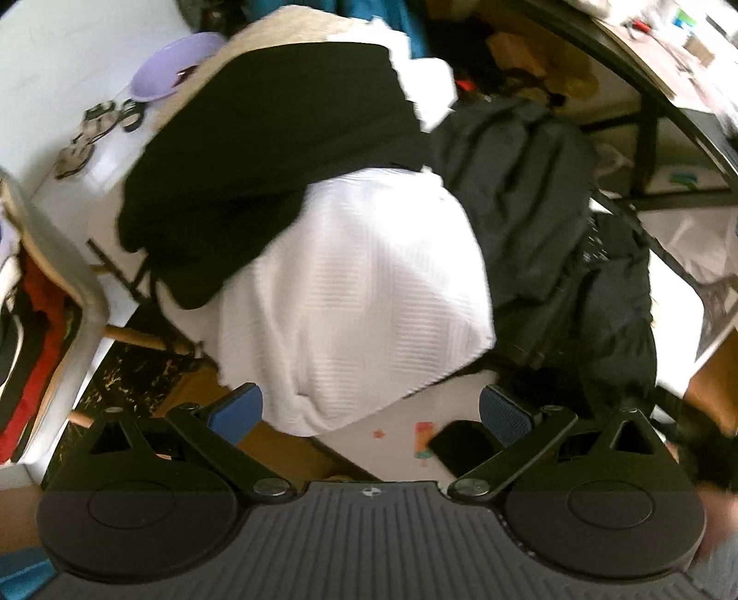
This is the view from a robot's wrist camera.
Is a black knit visible? Write 1 for yes and 0 for no.
1
Give a pixel on the purple basin, and its distance along the optical axis in cm.
(171, 78), 110 centimetres
Which has the larger depth value, the spot at (298, 136) or the spot at (617, 236)? Reply in plain English.
The spot at (617, 236) is further.
Point to a white ribbed garment.
(369, 295)
Report the depth value at the dark grey garment at (516, 184). Roughly is fine. Reply in plain English.
The dark grey garment at (516, 184) sits about 35 centimetres away.
